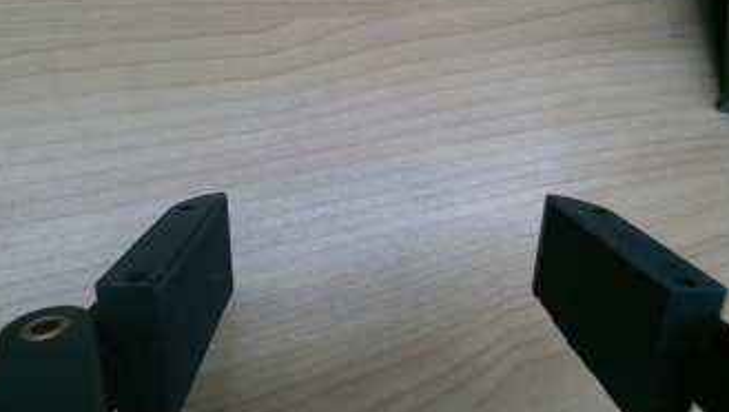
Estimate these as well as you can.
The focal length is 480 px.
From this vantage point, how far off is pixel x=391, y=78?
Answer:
Its depth is about 15.5 cm.
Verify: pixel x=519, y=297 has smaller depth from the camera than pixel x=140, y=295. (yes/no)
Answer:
No
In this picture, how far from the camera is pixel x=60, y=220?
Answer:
11.3 cm.
